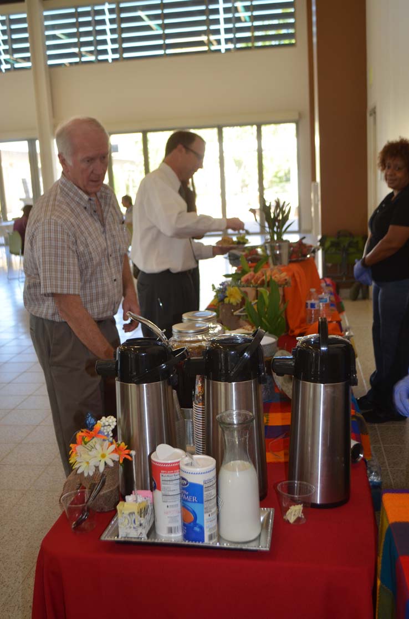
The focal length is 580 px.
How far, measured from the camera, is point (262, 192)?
48.4 ft

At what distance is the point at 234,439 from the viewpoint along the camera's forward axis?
3.41 ft

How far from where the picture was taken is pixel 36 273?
1984 millimetres

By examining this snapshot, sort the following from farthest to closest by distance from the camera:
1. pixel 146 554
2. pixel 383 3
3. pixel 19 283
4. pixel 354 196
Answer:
pixel 19 283 > pixel 354 196 > pixel 383 3 > pixel 146 554

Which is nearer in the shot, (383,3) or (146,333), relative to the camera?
(146,333)

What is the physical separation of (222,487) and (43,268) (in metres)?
1.10

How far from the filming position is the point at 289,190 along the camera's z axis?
14.6 m

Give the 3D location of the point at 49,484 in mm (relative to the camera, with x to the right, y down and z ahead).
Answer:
(-765, 862, 2877)

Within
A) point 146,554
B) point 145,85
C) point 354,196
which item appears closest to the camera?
point 146,554

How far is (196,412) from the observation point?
1.34 meters

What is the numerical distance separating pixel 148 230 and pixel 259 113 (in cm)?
1136

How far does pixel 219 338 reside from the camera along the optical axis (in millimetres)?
1271

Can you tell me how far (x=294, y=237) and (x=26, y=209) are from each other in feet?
23.4

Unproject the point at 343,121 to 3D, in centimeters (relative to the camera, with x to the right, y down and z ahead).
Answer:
(170, -230, 713)

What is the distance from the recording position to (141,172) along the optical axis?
15211 mm

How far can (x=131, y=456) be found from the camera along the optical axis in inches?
46.8

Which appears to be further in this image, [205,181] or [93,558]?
[205,181]

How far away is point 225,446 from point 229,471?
100mm

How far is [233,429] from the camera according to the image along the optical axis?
1.02 meters

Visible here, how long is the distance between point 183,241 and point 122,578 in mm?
2462

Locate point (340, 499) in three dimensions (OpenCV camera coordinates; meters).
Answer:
(0.28, 0.39, 1.19)

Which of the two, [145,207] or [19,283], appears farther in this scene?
[19,283]

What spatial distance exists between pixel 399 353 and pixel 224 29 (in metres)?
12.6
